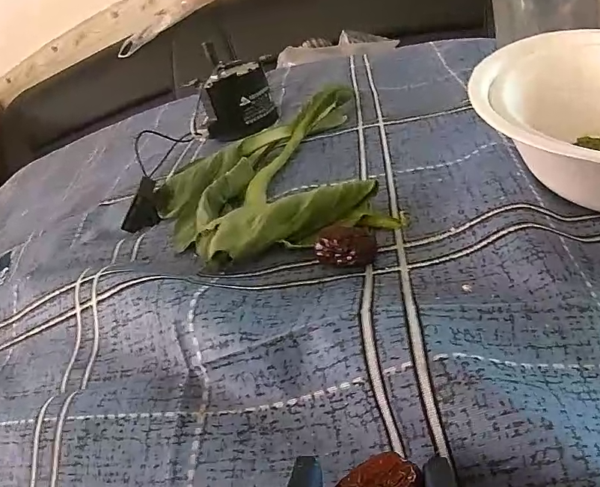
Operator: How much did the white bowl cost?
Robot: The photo can't show what the white bowl cost.
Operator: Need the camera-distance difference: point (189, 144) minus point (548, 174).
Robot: 21.4 cm
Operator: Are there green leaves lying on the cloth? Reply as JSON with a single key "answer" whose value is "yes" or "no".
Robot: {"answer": "yes"}
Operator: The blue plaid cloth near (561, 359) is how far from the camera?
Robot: 12.2 cm
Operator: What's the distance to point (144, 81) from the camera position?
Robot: 123.1 cm
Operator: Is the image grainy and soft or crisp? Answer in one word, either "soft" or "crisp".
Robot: soft
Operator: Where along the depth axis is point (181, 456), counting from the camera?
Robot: 14.5 cm
